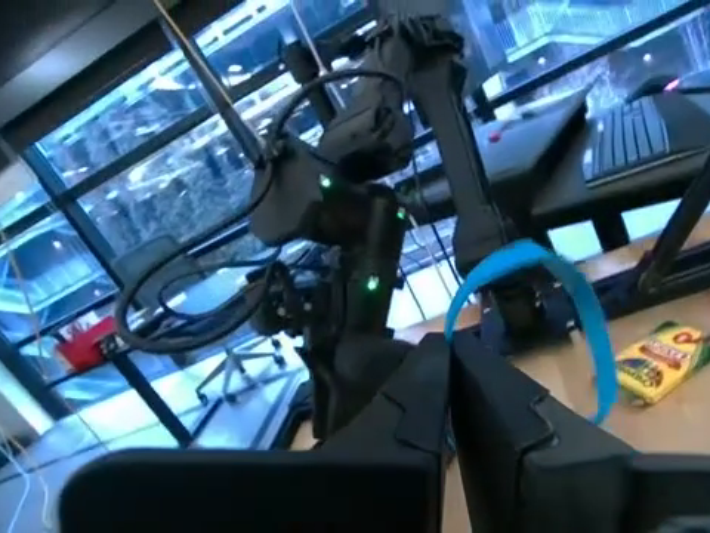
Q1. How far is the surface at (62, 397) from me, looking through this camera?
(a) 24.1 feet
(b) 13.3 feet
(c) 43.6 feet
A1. b

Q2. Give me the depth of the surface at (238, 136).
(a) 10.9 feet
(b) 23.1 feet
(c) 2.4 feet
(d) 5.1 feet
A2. a

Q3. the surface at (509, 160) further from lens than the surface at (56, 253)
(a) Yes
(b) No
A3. b

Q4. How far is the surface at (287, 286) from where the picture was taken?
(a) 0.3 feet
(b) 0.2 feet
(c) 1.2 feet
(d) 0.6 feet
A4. c

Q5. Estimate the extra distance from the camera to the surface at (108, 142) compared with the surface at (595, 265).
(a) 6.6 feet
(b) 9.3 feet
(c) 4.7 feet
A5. b

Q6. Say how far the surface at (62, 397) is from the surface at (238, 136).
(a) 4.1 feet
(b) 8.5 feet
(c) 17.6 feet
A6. b

